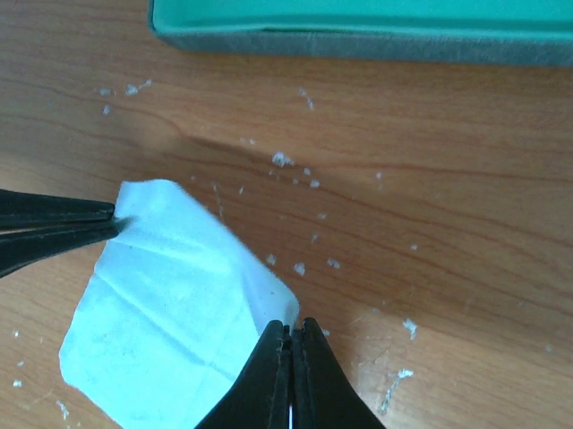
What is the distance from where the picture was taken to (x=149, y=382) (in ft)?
0.525

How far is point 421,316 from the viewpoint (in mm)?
124

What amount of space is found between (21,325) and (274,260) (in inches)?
5.91

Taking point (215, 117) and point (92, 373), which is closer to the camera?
point (215, 117)

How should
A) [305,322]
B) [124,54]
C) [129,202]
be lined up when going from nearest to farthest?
[305,322] → [129,202] → [124,54]

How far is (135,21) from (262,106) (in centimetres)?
7.8

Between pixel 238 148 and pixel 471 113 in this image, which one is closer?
pixel 471 113

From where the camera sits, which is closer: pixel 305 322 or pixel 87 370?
pixel 305 322

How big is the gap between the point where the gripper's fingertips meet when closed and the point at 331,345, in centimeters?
4.6

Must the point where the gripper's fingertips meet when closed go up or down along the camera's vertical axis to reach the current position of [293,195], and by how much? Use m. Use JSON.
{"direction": "up", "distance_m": 0.040}

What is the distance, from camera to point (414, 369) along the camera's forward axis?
125 mm

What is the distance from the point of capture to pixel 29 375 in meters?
0.185

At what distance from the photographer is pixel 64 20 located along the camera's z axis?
174 millimetres

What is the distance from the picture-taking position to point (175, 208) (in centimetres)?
14.5

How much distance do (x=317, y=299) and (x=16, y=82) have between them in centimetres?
19.4

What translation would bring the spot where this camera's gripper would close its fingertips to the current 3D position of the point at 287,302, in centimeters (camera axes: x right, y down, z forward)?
(-0.1, 0.3, 4.3)

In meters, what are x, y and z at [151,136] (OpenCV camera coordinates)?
(-0.061, -0.035, 0.159)

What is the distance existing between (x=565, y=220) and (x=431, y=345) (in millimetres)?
60

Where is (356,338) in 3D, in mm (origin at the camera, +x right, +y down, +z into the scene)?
(27, 47, 131)

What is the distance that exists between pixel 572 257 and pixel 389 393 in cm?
7.7

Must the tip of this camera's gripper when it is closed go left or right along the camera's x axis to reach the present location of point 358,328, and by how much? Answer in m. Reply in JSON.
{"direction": "right", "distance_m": 0.026}

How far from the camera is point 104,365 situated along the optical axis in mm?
168

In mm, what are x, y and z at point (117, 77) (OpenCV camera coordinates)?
(-80, -64, 164)

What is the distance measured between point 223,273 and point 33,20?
168 mm

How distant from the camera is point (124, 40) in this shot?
163mm

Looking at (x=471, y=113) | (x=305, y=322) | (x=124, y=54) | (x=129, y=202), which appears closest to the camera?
(x=305, y=322)

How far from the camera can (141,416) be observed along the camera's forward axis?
0.531 feet
